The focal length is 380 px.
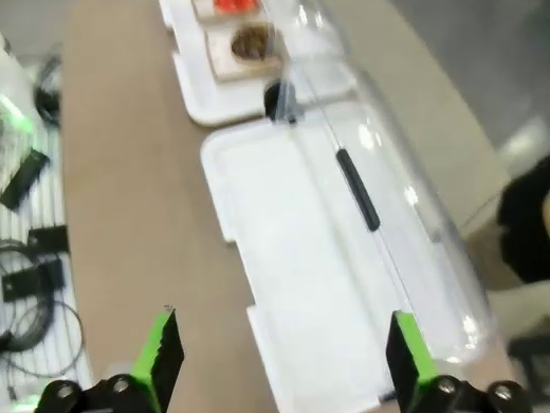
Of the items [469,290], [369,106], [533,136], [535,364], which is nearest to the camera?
[469,290]

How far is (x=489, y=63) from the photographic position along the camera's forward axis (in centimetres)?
202.6

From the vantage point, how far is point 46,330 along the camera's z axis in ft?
2.028

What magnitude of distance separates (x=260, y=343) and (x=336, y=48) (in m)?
0.423

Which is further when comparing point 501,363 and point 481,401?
point 501,363

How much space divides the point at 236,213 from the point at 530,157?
6.172ft

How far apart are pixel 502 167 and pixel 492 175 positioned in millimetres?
97

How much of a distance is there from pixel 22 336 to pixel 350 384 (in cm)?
60.7

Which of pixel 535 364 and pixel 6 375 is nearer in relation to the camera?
pixel 6 375

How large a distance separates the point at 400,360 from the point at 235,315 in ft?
1.364

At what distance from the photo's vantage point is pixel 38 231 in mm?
692

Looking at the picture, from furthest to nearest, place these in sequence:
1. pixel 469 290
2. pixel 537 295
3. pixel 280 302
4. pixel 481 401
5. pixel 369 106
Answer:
pixel 537 295 → pixel 280 302 → pixel 369 106 → pixel 469 290 → pixel 481 401

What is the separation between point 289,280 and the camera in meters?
0.532

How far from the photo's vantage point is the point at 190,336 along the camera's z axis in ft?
1.642

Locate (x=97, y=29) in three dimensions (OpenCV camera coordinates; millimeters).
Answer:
(-405, -412, 756)

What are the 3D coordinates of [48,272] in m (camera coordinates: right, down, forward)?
(-0.446, 0.128, 0.658)

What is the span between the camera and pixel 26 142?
795 mm

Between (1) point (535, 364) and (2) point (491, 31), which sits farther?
(2) point (491, 31)

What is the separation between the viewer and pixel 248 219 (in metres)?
0.568

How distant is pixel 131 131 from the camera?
63.8 centimetres

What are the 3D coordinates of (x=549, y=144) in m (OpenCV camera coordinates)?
(1.581, -0.367, 1.798)

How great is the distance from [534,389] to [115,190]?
168.5 centimetres

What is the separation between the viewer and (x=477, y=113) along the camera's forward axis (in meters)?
1.843
